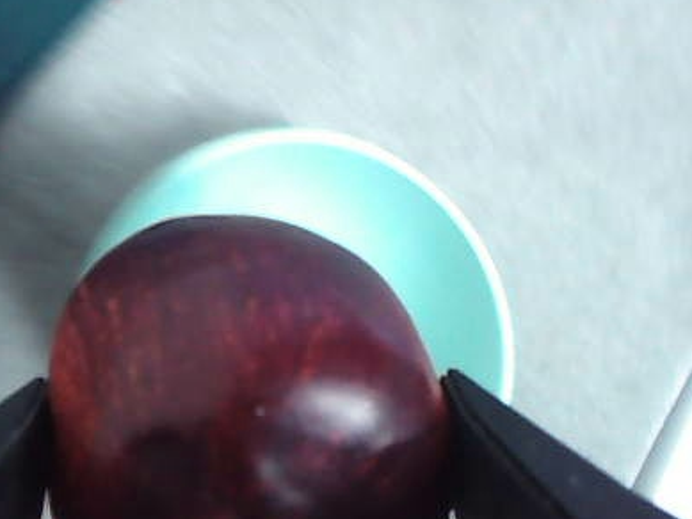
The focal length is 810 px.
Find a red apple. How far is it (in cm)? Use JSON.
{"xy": [246, 393], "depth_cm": 10.4}
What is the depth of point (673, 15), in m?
0.332
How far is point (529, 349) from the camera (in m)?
0.289
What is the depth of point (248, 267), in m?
0.117
